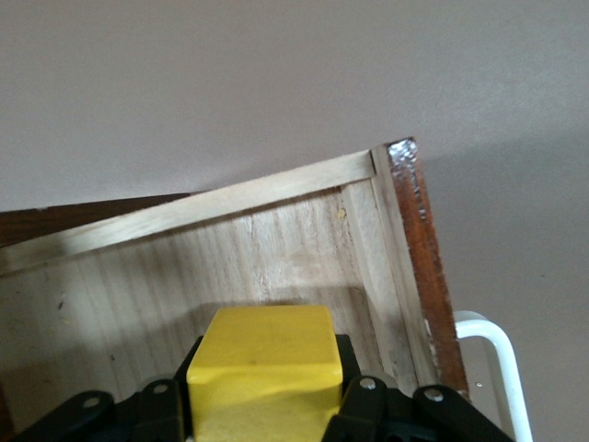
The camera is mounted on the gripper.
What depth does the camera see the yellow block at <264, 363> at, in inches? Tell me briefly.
Approximately 4 in.
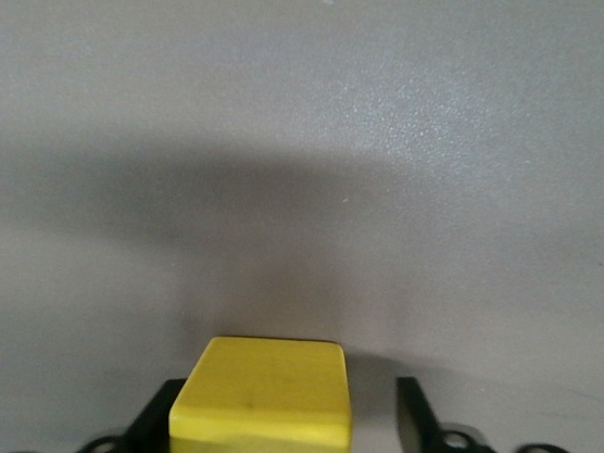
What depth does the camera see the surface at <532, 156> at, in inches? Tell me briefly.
Approximately 6 in.
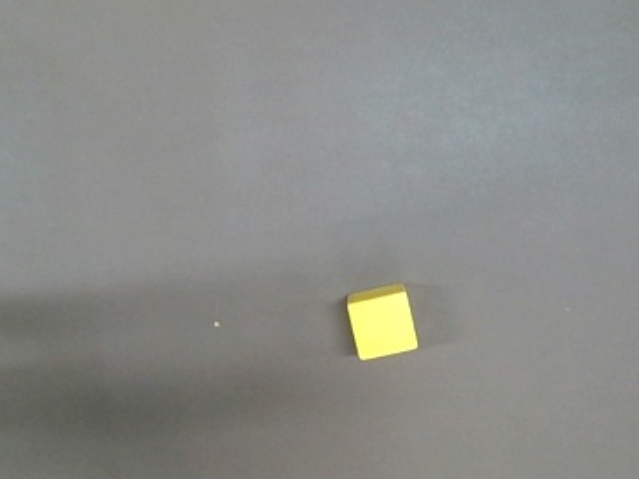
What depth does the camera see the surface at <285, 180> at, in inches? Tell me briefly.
Approximately 23 in.
